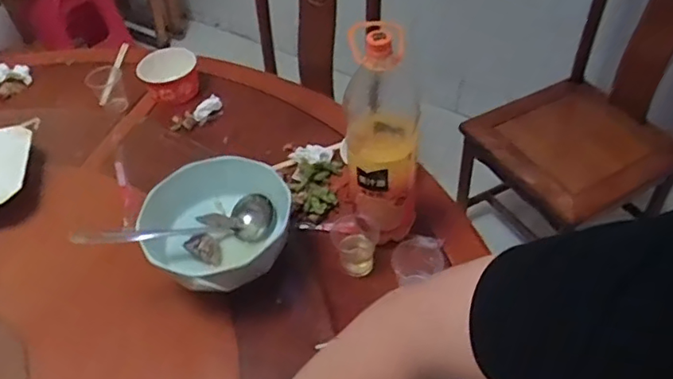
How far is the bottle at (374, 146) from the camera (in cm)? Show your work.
Edge pixels: (388, 22), (380, 244)
Actual size: about 29.5 cm
Size in the image = sqrt((388 - 380)^2 + (244 - 22)^2) = 222 px
Focal length: about 570 px
Depth = focal length * actual size / size in the image = 570 * 29.5 / 222 = 75.7 cm
